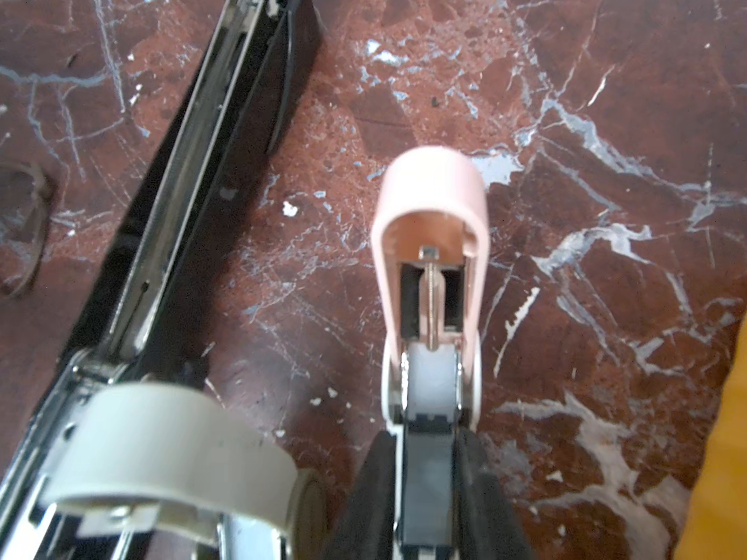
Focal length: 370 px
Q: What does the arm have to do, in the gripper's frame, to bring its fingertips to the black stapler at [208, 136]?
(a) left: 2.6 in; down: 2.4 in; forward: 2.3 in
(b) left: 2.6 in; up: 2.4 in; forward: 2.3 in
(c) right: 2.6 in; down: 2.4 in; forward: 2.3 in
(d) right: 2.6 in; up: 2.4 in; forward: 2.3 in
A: (b)
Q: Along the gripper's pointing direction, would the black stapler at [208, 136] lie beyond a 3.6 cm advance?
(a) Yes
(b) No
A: (a)
